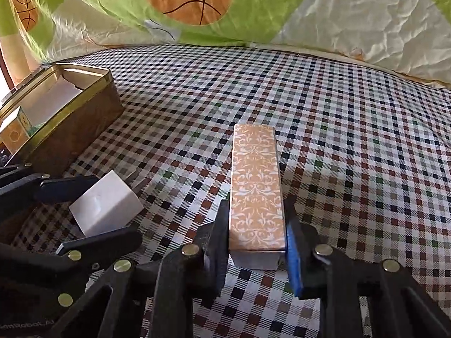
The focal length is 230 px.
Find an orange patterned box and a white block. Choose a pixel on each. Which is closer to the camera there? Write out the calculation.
Orange patterned box: pixel (256, 212), depth ≈ 9.8 cm
White block: pixel (109, 204), depth ≈ 12.0 cm
Compare the depths: 9.8 < 12.0
Closer to the camera: orange patterned box
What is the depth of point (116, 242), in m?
0.10
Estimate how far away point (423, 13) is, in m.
0.20
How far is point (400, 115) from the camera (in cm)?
22.1
